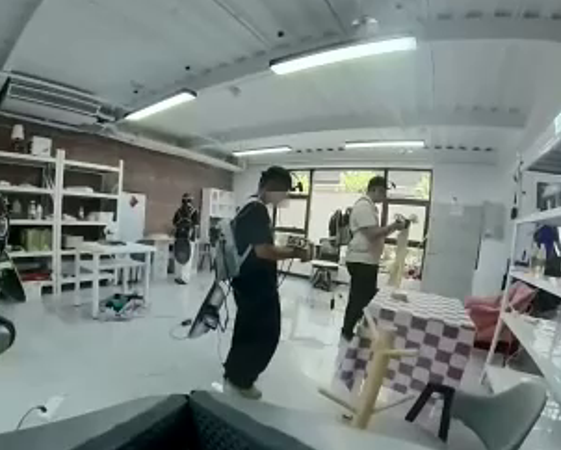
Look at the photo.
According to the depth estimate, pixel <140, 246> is 3.00 m from the camera.
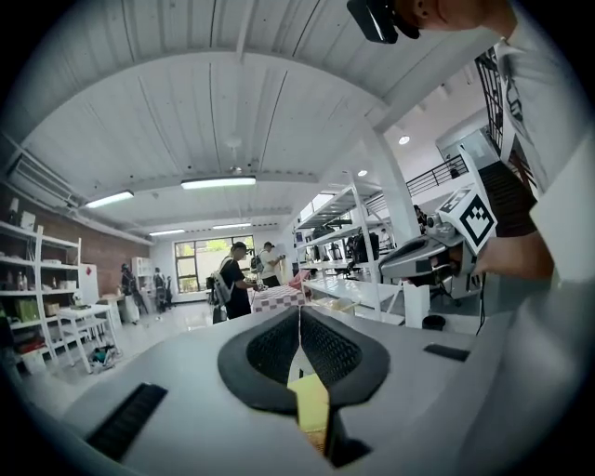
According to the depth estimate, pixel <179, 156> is 1.55 m from the camera.
